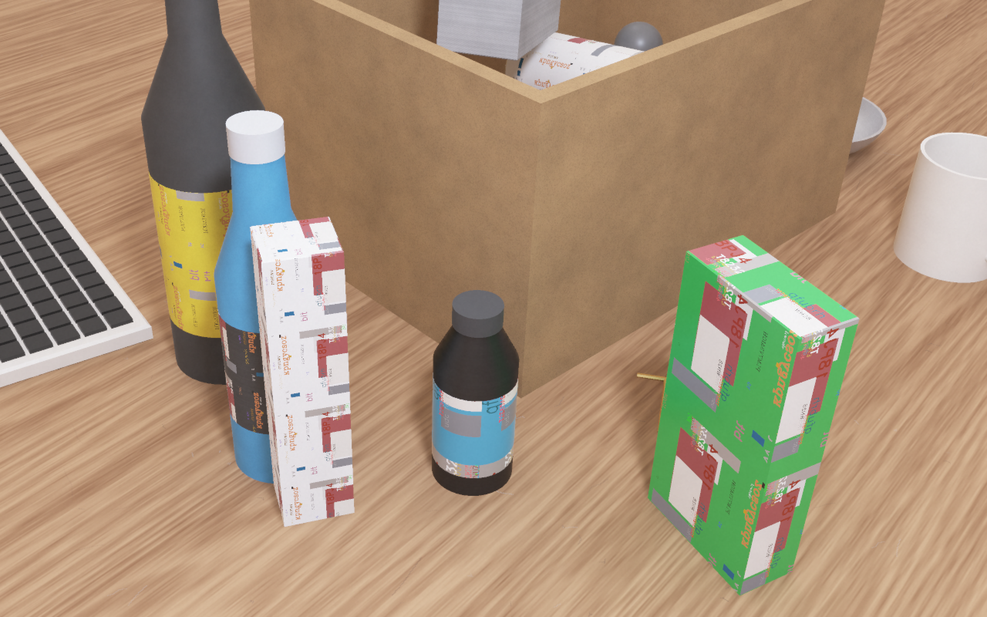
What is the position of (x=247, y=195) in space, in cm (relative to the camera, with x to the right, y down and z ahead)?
(-13.2, -6.1, 61.9)

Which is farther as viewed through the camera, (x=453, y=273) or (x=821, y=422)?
(x=453, y=273)

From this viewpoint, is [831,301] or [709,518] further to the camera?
[709,518]

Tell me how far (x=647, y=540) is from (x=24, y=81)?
0.86 m

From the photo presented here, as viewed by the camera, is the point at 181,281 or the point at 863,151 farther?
the point at 863,151

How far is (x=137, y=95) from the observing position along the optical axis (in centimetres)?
117.8

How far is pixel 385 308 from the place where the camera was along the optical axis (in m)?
0.88

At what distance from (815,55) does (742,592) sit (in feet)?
1.42

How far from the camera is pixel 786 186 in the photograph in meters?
0.94

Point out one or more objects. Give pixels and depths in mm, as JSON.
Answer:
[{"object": "bottle", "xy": [474, 398], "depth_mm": 670}]

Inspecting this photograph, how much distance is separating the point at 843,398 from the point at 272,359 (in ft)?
1.36

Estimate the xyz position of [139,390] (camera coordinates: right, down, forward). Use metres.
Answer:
(-0.242, 0.056, 0.786)

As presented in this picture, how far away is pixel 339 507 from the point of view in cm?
69.1

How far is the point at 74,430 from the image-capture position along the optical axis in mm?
749

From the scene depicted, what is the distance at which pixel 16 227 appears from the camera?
0.92 meters

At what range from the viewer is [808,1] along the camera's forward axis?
0.84 meters

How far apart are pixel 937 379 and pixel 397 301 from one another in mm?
398

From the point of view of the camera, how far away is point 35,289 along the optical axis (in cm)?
85.1
